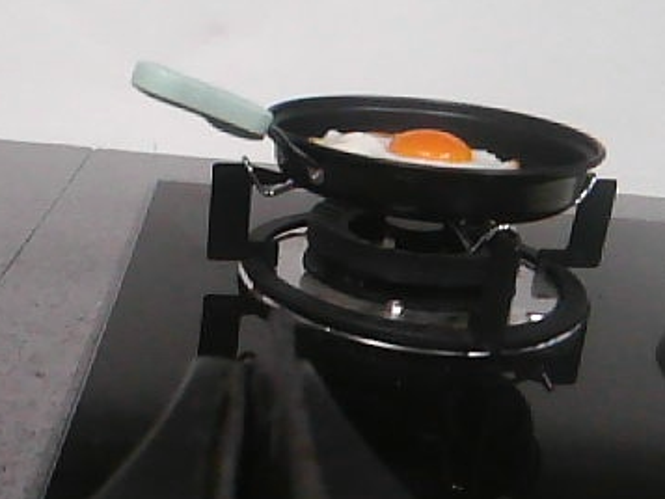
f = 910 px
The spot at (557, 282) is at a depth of 49.1 centimeters.
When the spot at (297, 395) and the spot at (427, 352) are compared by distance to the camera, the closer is the spot at (297, 395).
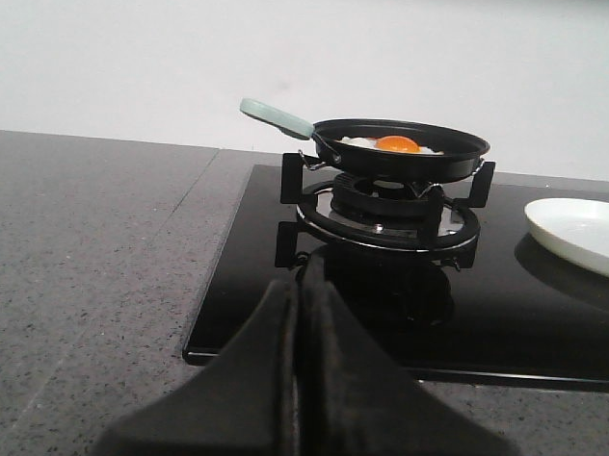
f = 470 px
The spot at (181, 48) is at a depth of 66.4 centimeters.
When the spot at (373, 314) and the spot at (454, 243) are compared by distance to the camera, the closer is the spot at (373, 314).
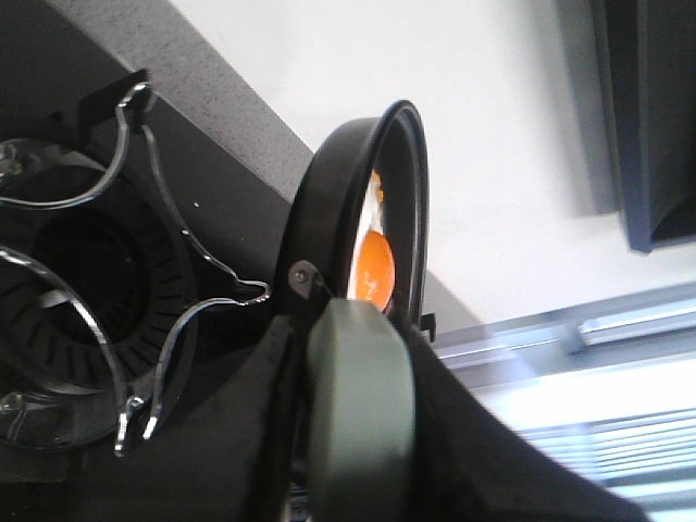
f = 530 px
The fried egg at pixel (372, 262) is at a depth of 24.5 centimeters.
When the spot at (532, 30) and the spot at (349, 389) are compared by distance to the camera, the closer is the spot at (349, 389).
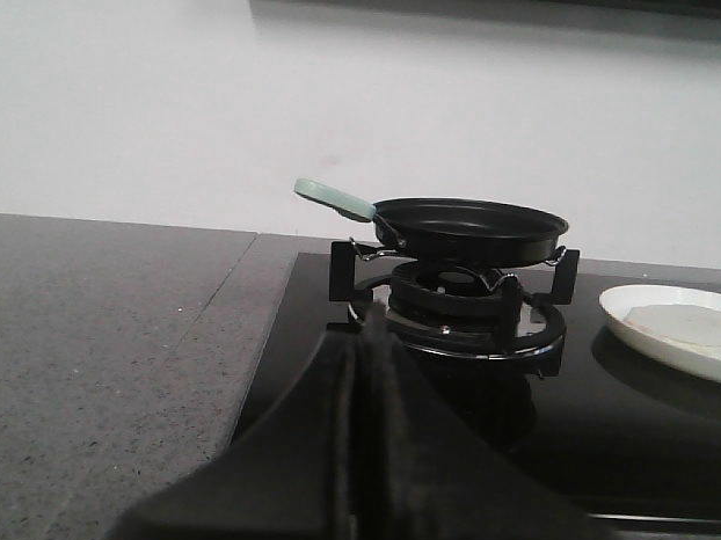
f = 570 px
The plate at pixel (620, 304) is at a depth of 50.4 centimeters.
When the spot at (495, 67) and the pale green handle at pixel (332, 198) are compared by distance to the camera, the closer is the pale green handle at pixel (332, 198).
